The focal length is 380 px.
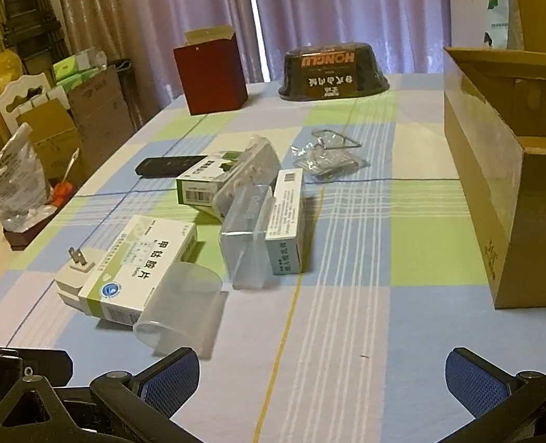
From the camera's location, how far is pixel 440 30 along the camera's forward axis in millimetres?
1349

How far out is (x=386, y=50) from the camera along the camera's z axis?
4.910 feet

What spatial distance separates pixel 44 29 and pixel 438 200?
2.198 metres

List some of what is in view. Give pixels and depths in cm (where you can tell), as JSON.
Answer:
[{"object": "cup", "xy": [180, 309], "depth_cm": 27.8}, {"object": "crumpled clear wrapper", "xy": [328, 155]}]

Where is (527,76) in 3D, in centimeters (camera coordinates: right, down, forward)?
(33.0, -20.5, 41.4)

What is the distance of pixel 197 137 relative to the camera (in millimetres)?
657

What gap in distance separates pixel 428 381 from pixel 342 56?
0.592 metres

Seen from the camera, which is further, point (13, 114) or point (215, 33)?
point (13, 114)

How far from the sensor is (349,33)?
4.960 feet

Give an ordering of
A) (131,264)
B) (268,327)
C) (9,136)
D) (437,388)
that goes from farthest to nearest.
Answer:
(9,136), (131,264), (268,327), (437,388)

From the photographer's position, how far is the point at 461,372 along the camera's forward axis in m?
0.100

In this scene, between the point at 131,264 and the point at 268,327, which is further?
the point at 131,264

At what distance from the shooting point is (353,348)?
254 millimetres

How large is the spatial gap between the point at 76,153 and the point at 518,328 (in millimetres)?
1353

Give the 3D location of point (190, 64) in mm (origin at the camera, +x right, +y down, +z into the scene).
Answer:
(-159, -296, 684)

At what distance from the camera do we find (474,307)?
0.844ft

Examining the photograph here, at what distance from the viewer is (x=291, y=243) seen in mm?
313

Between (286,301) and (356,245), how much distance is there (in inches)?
3.44
